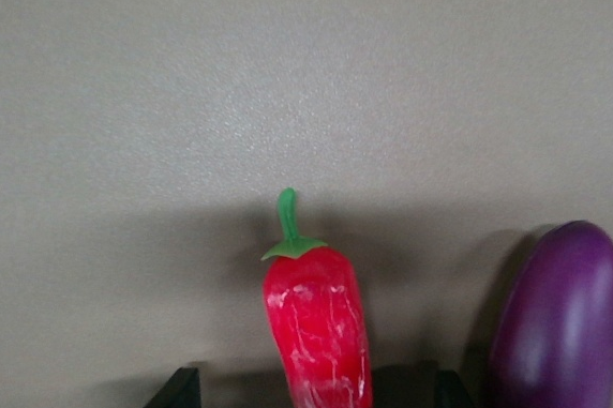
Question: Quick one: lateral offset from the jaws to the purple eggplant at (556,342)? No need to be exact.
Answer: The arm's lateral step to align the jaws with the purple eggplant at (556,342) is 8 centimetres right.

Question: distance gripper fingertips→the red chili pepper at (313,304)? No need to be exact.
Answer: The gap from the gripper tips to the red chili pepper at (313,304) is around 6 centimetres.

